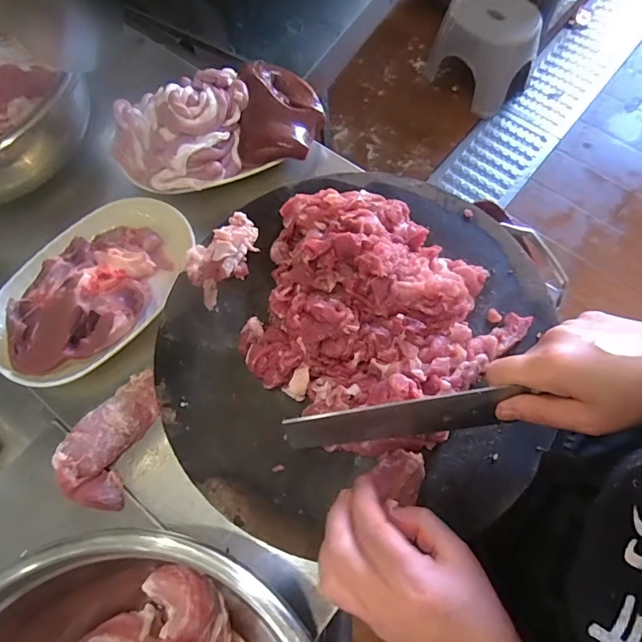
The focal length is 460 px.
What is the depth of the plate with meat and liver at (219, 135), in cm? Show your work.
Edge pixels: (113, 157), (316, 94)
Physical size ≈ 22.7 cm
Apparent size = √((316 − 113)² + (157 − 94)²) = 213 px
Depth = focal length × physical size ÷ apparent size = 460 × 22.7 ÷ 213 = 49.0 cm
